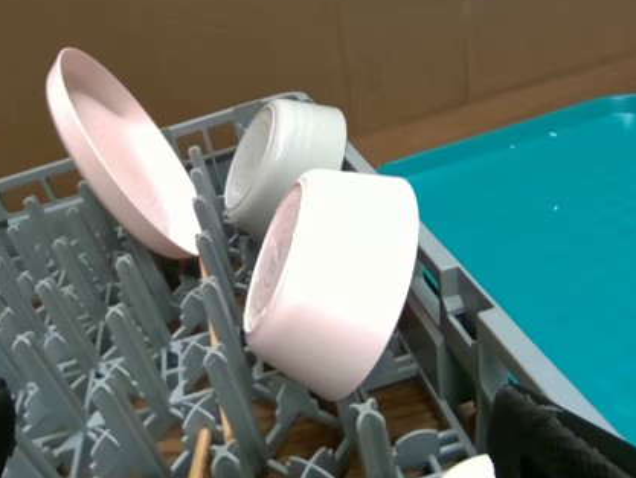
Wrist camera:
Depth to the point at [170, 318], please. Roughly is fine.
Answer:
0.38 m.
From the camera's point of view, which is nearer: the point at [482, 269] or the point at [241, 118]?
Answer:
The point at [482, 269].
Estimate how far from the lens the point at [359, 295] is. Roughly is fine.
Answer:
0.20 m.
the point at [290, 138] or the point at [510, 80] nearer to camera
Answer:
The point at [290, 138].
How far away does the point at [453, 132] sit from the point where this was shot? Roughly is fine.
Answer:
0.57 m.
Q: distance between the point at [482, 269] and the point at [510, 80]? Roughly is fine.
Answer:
0.37 m.
